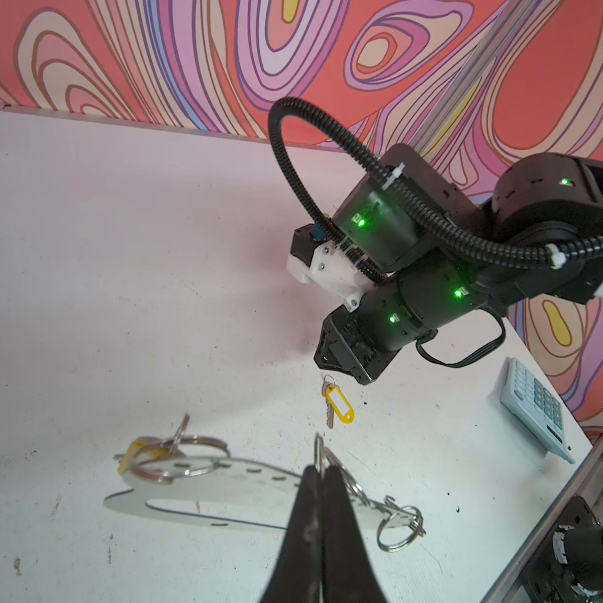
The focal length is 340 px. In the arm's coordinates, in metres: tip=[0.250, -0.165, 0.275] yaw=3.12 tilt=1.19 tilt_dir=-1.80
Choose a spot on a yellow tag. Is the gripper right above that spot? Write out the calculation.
Yellow tag: pixel (332, 392)
Where the gripper would land: (171, 553)
Offset right in the picture ≈ 0.153 m
Offset up in the picture ≈ 0.157 m
Picture right, in the arm's axes = (cos(yaw), sin(yaw)) = (cos(3.12), sin(3.12)) = (-1.000, 0.022)
Picture up, in the arm's axes = (-sin(yaw), cos(yaw)) = (-0.022, -1.000)
Move = offset right · picture right + offset up · picture up = 0.153 · (-1.000, 0.022) + 0.157 · (-0.022, -1.000) = (-0.156, -0.154) m
Goal = tip + move = (0.250, -0.165) + (-0.156, -0.154) = (0.094, -0.319) m
Distance to move = √((-0.156)² + (-0.154)²) = 0.219 m
Lined up (within 0.02 m)? 0.219 ≥ 0.02, so no
